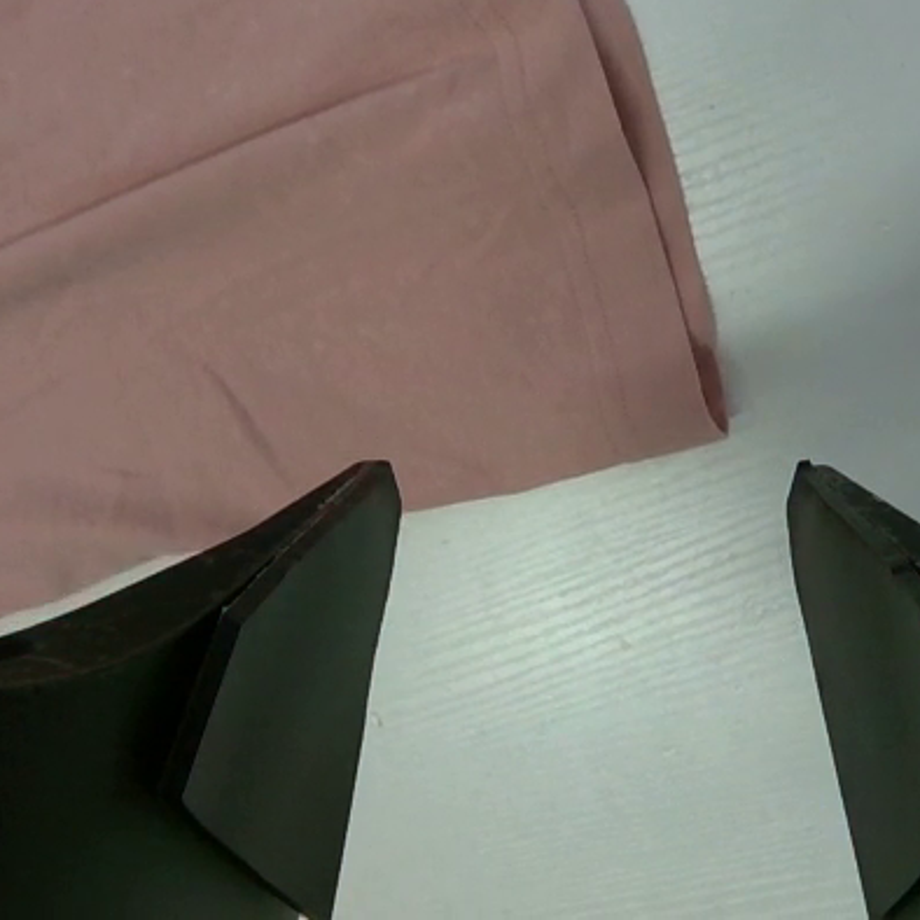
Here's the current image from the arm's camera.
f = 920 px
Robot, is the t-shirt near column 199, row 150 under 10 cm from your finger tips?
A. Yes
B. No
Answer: B. No
